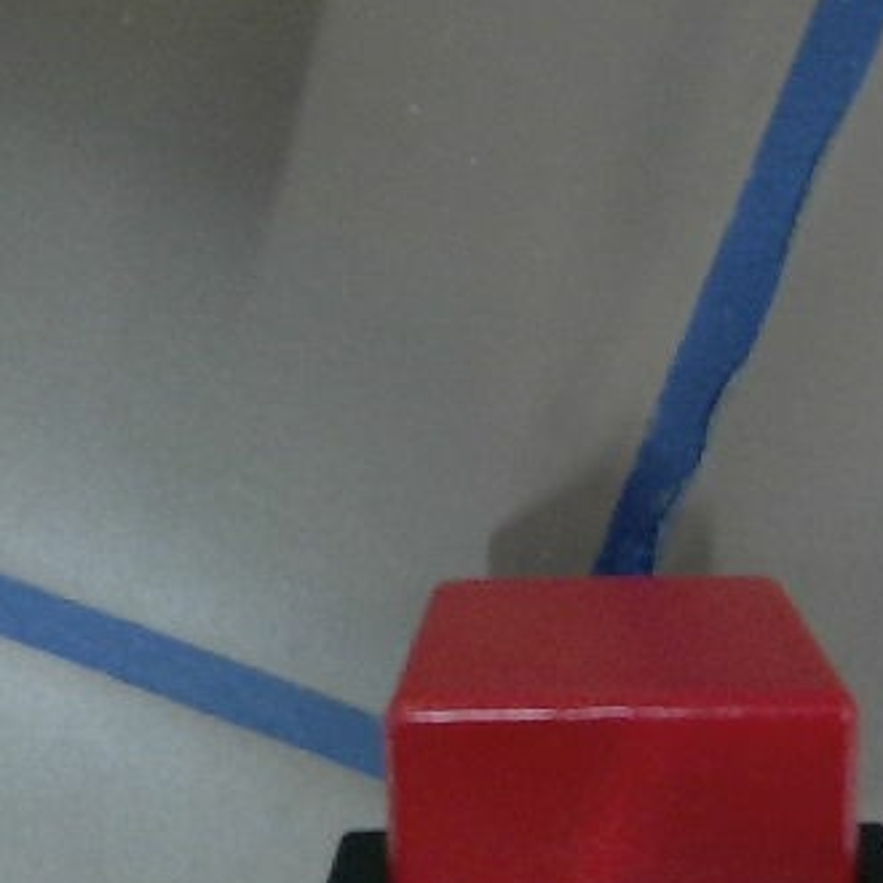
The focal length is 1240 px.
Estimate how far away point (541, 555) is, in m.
0.184
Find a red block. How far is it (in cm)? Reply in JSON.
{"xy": [624, 747], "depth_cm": 12.6}
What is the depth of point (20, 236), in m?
0.181
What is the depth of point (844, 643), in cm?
18.3
